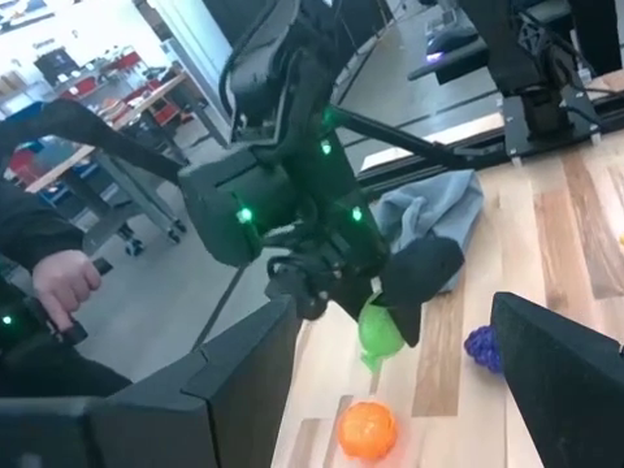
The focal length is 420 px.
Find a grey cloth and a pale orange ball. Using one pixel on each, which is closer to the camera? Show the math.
Grey cloth: pixel (433, 207), depth ≈ 55.2 cm
Pale orange ball: pixel (367, 429), depth ≈ 38.5 cm
Comparison: 38.5 < 55.2
Answer: pale orange ball
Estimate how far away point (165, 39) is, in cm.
427.9
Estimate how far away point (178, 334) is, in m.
2.485
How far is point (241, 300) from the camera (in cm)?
245.4
